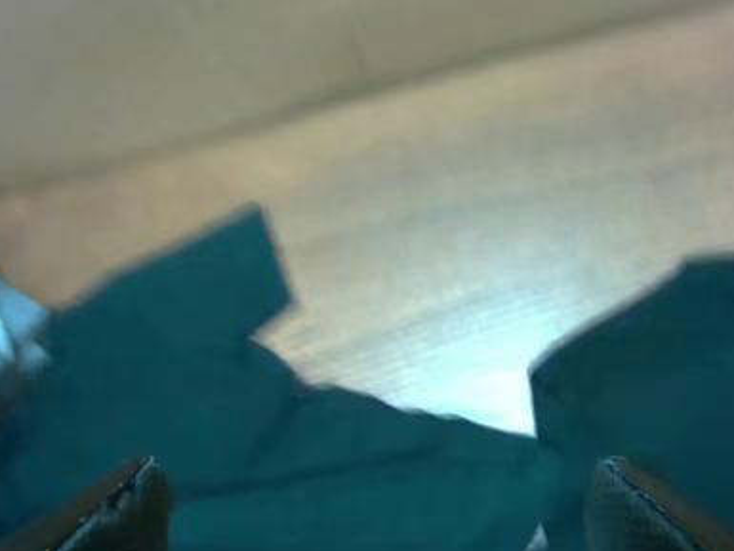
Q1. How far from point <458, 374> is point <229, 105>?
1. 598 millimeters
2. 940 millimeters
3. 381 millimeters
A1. 3

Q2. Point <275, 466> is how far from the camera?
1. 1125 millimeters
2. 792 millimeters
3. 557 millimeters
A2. 3

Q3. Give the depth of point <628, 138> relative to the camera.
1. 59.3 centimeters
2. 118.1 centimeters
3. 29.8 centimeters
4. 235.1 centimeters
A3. 1

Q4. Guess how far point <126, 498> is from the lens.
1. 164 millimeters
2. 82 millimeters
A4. 2

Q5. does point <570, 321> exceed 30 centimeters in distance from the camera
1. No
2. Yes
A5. 2

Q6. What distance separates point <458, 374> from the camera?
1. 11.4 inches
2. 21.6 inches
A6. 2

